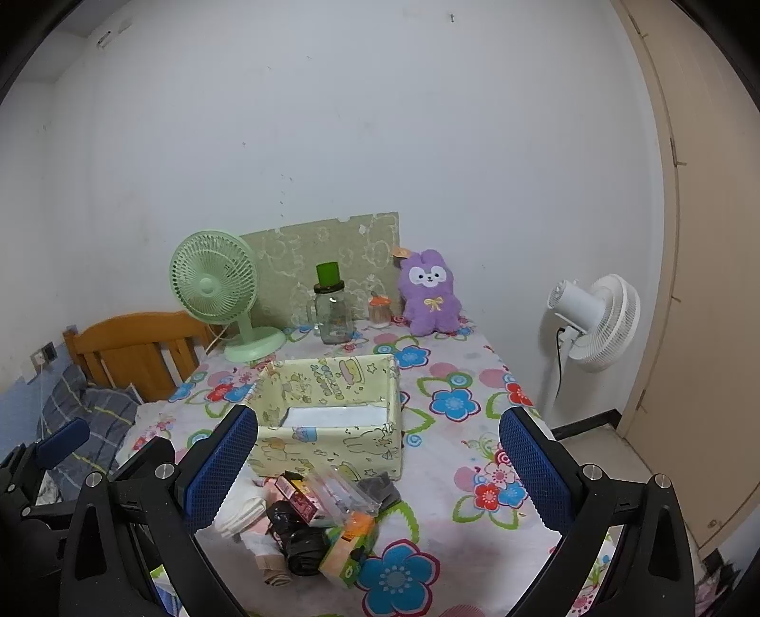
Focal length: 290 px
Query: If you tore the picture into two strips with a vertical tear separating the white fan at 600,315 from the purple plush toy at 426,281, which strip would the purple plush toy at 426,281 be on, the right or left strip? Answer in JSON.
Result: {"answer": "left"}
Query: Suppose the purple plush toy at 426,281 is pushed on its right side, camera view. Does it slide toward the white fan at 600,315? Answer in JSON.
Result: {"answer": "no"}
